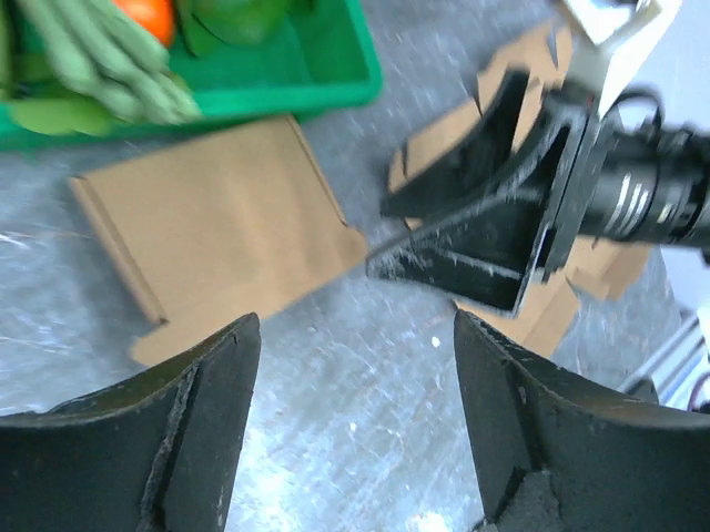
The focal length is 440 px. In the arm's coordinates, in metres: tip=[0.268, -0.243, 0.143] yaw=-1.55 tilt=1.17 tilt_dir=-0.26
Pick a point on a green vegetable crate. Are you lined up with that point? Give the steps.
Green vegetable crate: at (316, 65)
Going straight down, the gripper lands at: (233, 342)
Error right in the image ≈ 0.041 m
Error up in the image ≈ 0.192 m
Image right, in the arm's axes = (cos(yaw), sin(yaw)) = (cos(-1.55), sin(-1.55)) = (0.021, -1.000)
Image up, in the arm's axes = (-sin(yaw), cos(yaw)) = (1.000, 0.021)
Move = error right × image right + error up × image up = 0.041 × (0.021, -1.000) + 0.192 × (1.000, 0.021) = (0.193, -0.037) m
Goal = tip + move = (0.268, -0.243) + (0.193, -0.037) = (0.461, -0.280) m
Distance to move = √(0.193² + (-0.037)²) = 0.197 m
Lined up (within 0.02 m)? 0.197 ≥ 0.02, so no
